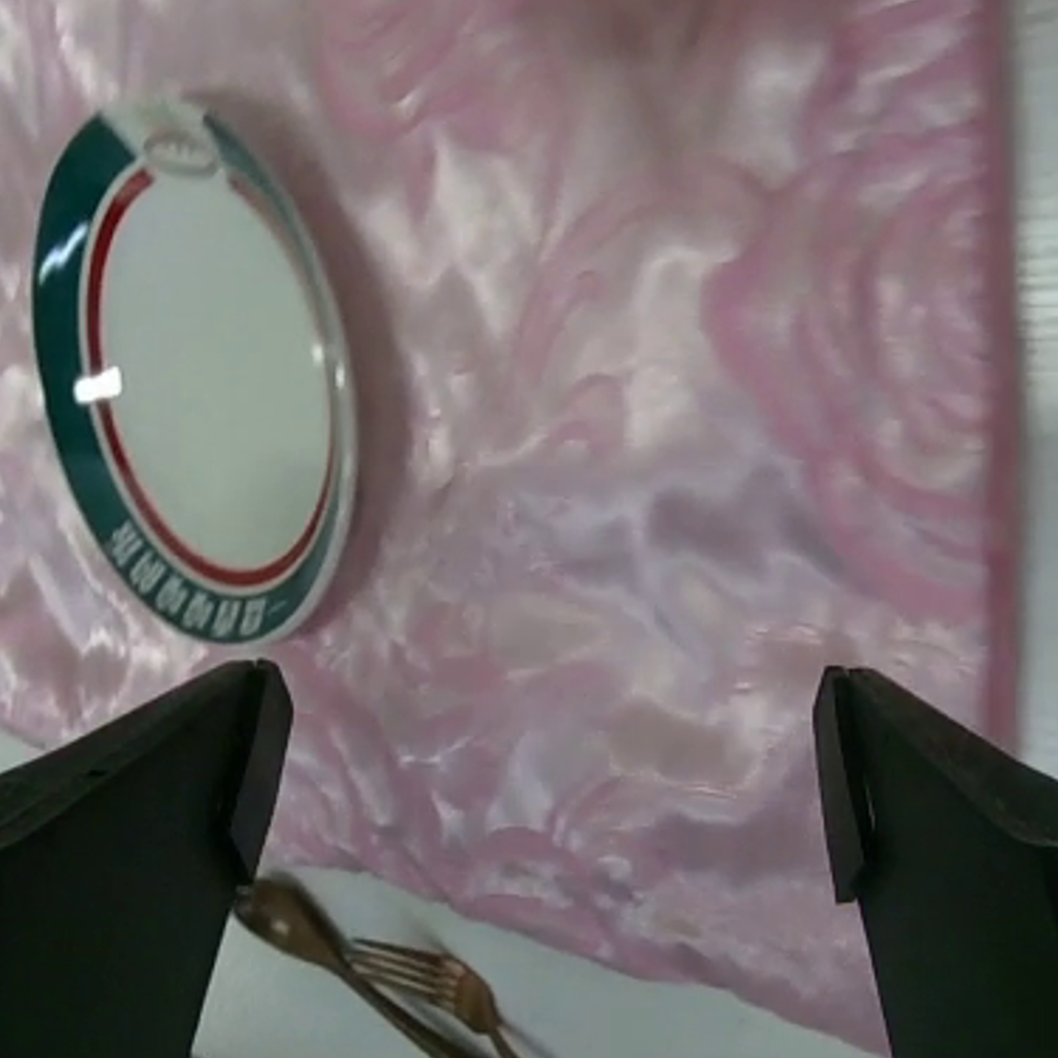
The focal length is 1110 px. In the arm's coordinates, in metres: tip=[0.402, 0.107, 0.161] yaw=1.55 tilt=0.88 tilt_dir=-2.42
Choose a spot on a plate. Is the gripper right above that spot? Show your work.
Plate: at (184, 317)
Where the gripper would land: (941, 514)
Gap right in the image: about -0.295 m
Gap up in the image: about 0.032 m
Image right, in the arm's axes = (cos(yaw), sin(yaw)) = (cos(1.55), sin(1.55)) = (0.021, 1.000)
Image up, in the arm's axes = (-sin(yaw), cos(yaw)) = (-1.000, 0.021)
Move = gap right * image right + gap up * image up = -0.295 * (0.021, 1.000) + 0.032 * (-1.000, 0.021) = (-0.038, -0.294) m
Target = tip + move = (0.402, 0.107) + (-0.038, -0.294) = (0.364, -0.187) m
Length of the move = sqrt((-0.038)^2 + (-0.294)^2) = 0.296 m
Lined up (within 0.02 m)? 0.296 >= 0.02, so no
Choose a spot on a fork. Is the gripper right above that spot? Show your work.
Fork: at (441, 980)
Where the gripper would land: (941, 514)
Gap right in the image: about -0.181 m
Gap up in the image: about -0.212 m
Image right, in the arm's axes = (cos(yaw), sin(yaw)) = (cos(1.55), sin(1.55)) = (0.021, 1.000)
Image up, in the arm's axes = (-sin(yaw), cos(yaw)) = (-1.000, 0.021)
Move = gap right * image right + gap up * image up = -0.181 * (0.021, 1.000) + (-0.212) * (-1.000, 0.021) = (0.208, -0.185) m
Target = tip + move = (0.402, 0.107) + (0.208, -0.185) = (0.610, -0.078) m
Length of the move = sqrt(0.208^2 + (-0.185)^2) = 0.278 m
Lined up (within 0.02 m)? 0.278 >= 0.02, so no
